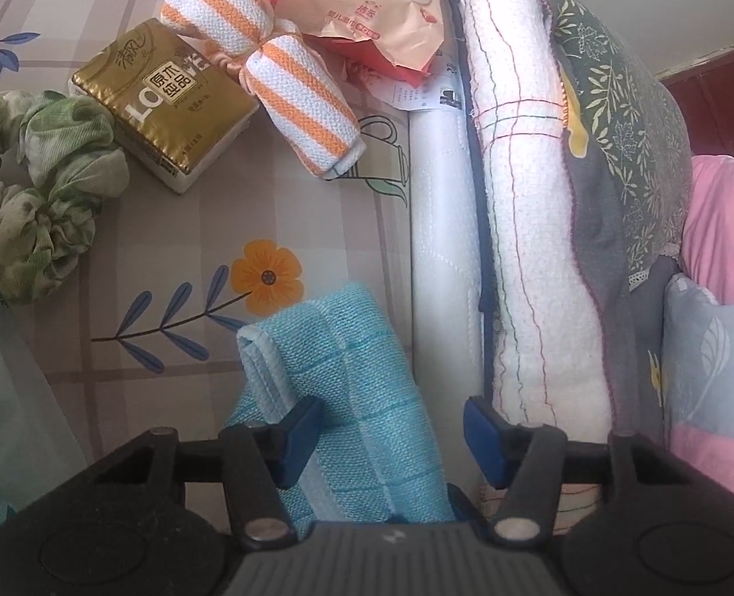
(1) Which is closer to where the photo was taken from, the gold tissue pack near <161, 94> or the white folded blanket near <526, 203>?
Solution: The gold tissue pack
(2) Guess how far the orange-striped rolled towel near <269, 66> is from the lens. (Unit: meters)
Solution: Approx. 0.164 meters
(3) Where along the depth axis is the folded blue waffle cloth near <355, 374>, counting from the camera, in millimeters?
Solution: Approx. 148 millimeters
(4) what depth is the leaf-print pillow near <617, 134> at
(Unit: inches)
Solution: Approx. 10.8 inches
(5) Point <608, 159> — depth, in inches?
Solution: Approx. 10.7 inches
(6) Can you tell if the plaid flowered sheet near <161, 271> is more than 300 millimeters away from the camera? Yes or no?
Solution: No
